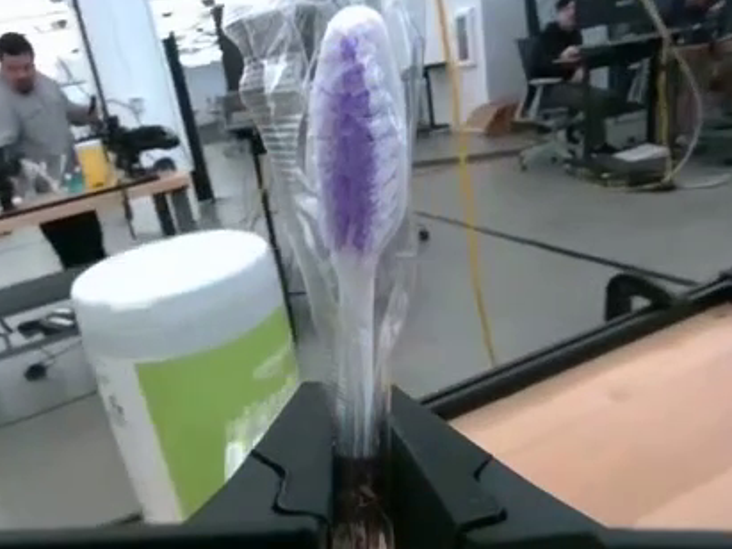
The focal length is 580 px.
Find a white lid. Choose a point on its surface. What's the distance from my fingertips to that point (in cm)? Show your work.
Where the fingertips would meet: at (353, 406), depth ≈ 11.0 cm
White lid: at (178, 293), depth ≈ 25.9 cm
Forward = object depth - fingertip depth = 25.9 - 11.0 = 14.9 cm
Right of the fingertips ≈ -6.4 cm
Down from the fingertips ≈ -2.4 cm
Straight-line distance = √(forward² + right² + down²) = √(14.9² + (-6.4)² + (-2.4)²) = 16.4 cm
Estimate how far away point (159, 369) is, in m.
0.27
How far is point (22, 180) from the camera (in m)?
2.52
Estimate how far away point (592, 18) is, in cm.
403.5
